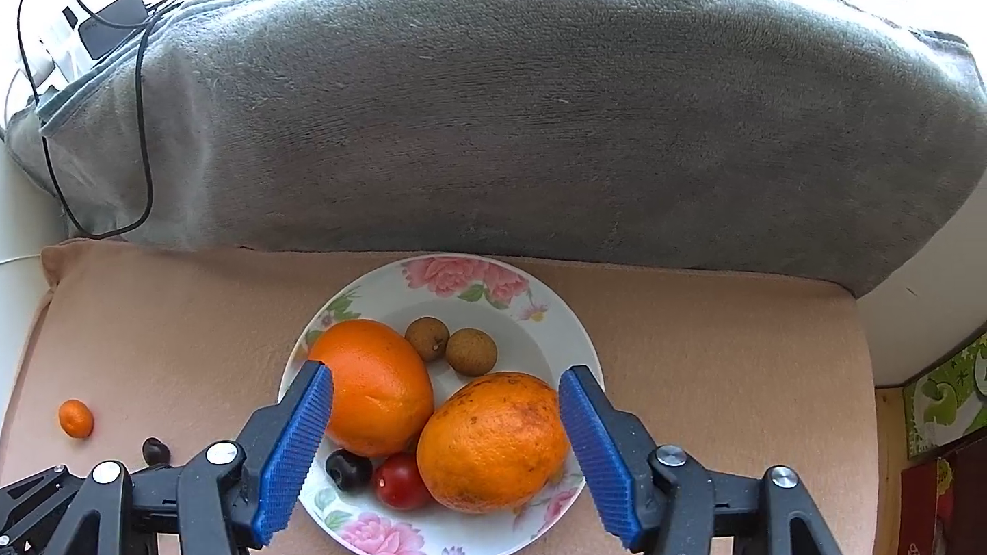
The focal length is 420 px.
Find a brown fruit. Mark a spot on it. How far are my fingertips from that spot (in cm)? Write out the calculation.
Where the fingertips would meet: pixel (445, 378), depth ≈ 12.9 cm
Brown fruit: pixel (472, 350), depth ≈ 22.3 cm
Forward = object depth - fingertip depth = 22.3 - 12.9 = 9.4 cm
Right of the fingertips ≈ 1.5 cm
Down from the fingertips ≈ 1.1 cm
Distance = √(forward² + right² + down²) = √(9.4² + 1.5² + 1.1²) = 9.6 cm
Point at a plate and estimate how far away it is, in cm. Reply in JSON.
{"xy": [540, 338], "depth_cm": 22.7}
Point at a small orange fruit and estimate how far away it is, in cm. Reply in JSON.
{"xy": [380, 378], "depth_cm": 18.9}
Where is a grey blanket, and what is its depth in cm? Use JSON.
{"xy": [604, 106], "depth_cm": 14.9}
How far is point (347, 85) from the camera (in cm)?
16.2
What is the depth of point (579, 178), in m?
0.19
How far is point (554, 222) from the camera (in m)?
0.22
